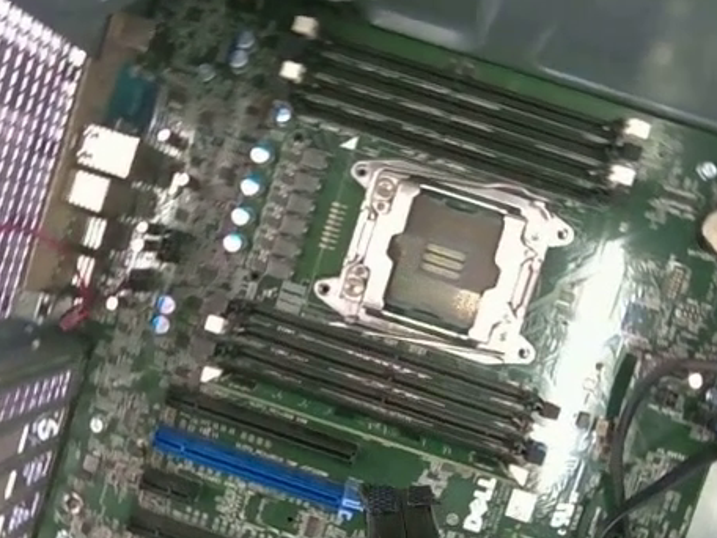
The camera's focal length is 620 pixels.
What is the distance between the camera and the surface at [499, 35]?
The depth is 25.3 cm.
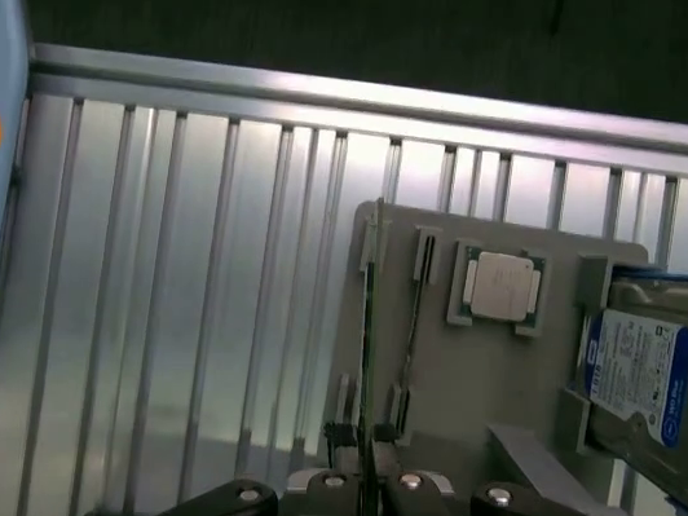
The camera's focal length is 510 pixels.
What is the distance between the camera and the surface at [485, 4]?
The depth is 121.7 cm.
